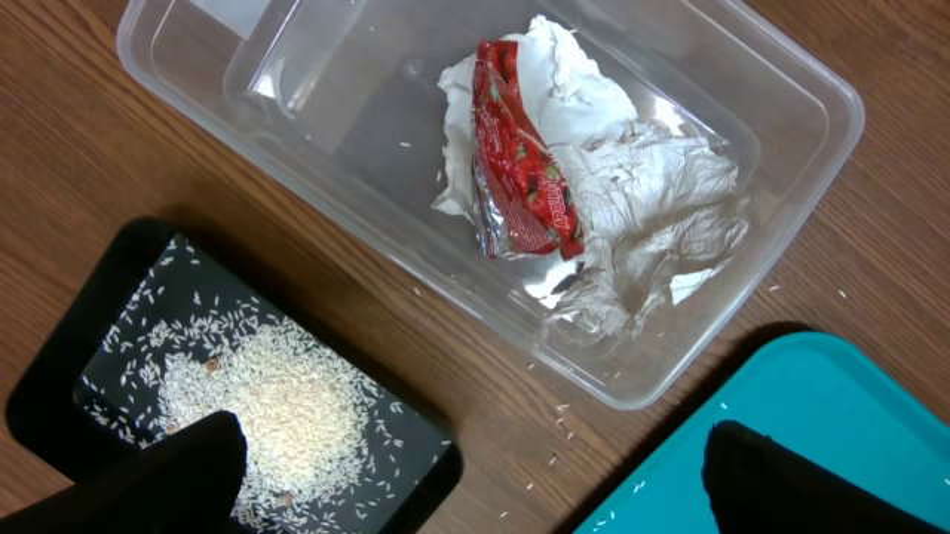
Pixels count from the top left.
> State whether the red wrapper at column 529, row 223 appears left or right of the gripper.
Right.
> After going 90 mm forward, am I still short of the red wrapper at column 529, row 223?
Yes.
